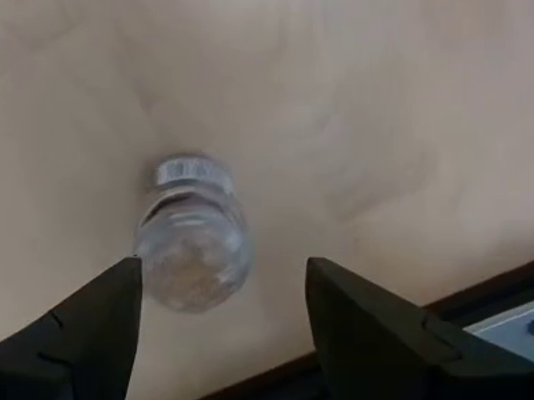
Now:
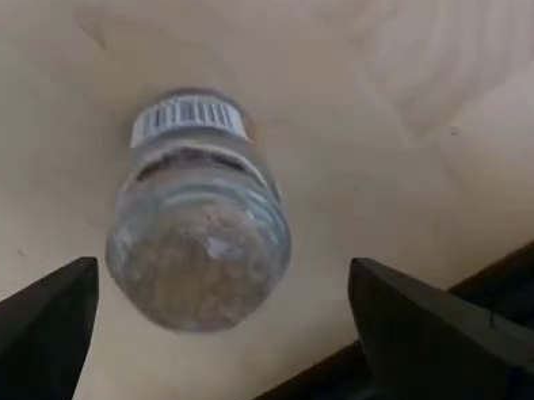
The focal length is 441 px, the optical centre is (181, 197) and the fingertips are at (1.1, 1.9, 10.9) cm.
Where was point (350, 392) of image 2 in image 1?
out of view
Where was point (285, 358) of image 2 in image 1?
[209, 374]
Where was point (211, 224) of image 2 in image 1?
[206, 242]
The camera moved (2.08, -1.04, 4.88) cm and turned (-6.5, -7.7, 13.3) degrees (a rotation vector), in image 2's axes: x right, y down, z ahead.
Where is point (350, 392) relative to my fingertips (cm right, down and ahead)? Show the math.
Same point in image 1: out of view, so can't triangulate
Estimated depth ~ 17.3 cm
Right of the camera = (x - centre x) * depth / focal length = (350 - 181) * 17.3 / 441 = 6.6 cm
Down from the camera = (y - centre y) * depth / focal length = (392 - 197) * 17.3 / 441 = 7.6 cm
From the fingertips = (right, down, depth) - fingertips = (6.6, 7.6, 17.3) - (1.1, 1.9, 10.9) = (5.5, 5.7, 6.4) cm
Would closing now pinch that exact spot? no
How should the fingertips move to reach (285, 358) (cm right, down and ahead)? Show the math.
Same point in image 1: (209, 374)
Lens distortion: small
With the camera's turn undone = (209, 374) rotated by (6.5, 7.7, -13.3) degrees = (301, 304)
Shift in y = 304 - 358 = -54 px
Pixels from centre = 304 - 197 = 107 px
Depth = (focal length * move down - pixels from centre * move ahead) / shift = (441 * (-1.04) - 107 * 4.88) / (-54) = (-458.64 - 522.16) / (-54) = -980.8 / (-54) = 18.2 cm
Right of the camera = (x - centre x) * depth / focal length = (285 - 181) * 18.2 / 441 = 4.3 cm
Down from the camera = (y - centre y) * depth / focal length = (358 - 197) * 18.2 / 441 = 6.6 cm
From the fingertips = (right, down, depth) - fingertips = (4.3, 6.6, 18.2) - (1.1, 1.9, 10.9) = (3.2, 4.7, 7.3) cm
Would closing now pinch that exact spot? no
